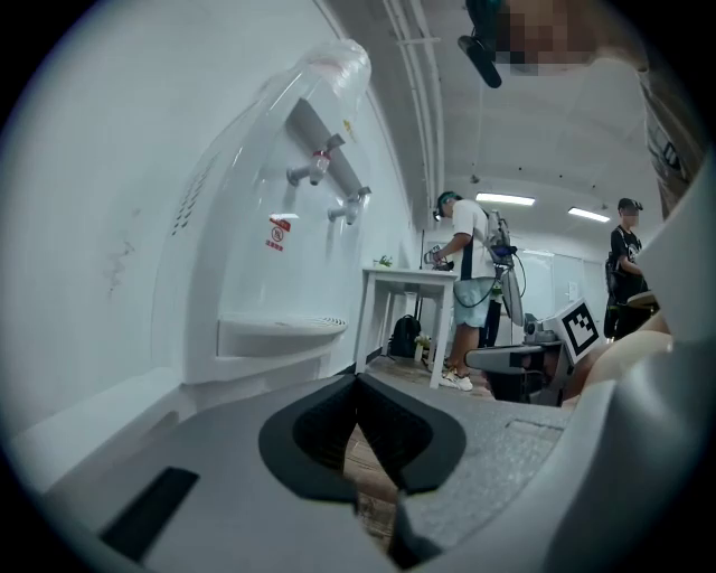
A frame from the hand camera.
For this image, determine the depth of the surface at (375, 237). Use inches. 52.8in
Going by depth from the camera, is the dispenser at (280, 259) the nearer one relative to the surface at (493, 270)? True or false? true
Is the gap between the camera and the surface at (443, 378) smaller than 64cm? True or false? false
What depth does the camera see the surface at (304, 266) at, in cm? 25.6cm
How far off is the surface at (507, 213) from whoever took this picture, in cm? 315.7cm
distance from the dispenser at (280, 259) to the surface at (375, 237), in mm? 1218mm
